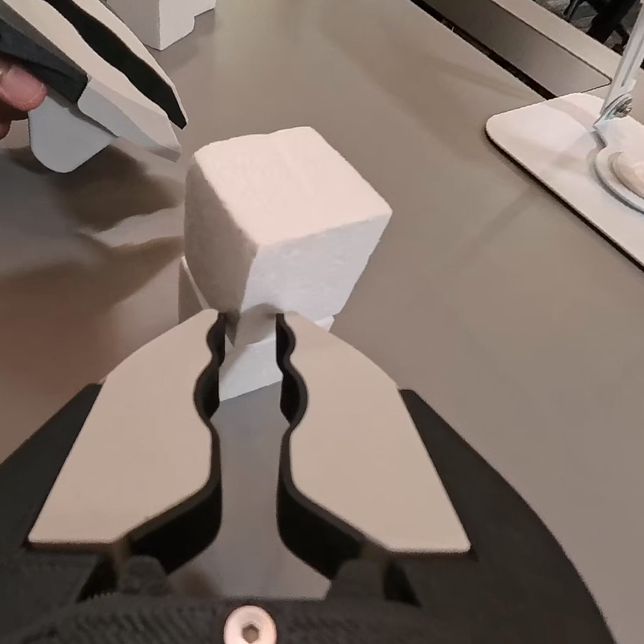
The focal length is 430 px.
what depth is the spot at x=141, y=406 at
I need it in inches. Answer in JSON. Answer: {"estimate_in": 3.3}
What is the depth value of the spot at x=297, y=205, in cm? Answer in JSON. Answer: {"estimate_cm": 12.6}
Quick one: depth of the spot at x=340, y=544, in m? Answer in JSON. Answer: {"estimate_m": 0.068}
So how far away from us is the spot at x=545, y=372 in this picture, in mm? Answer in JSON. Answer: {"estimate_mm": 255}
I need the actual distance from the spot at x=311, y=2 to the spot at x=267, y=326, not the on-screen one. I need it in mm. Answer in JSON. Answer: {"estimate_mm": 437}
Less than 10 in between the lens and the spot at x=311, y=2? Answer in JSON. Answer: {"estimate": false}
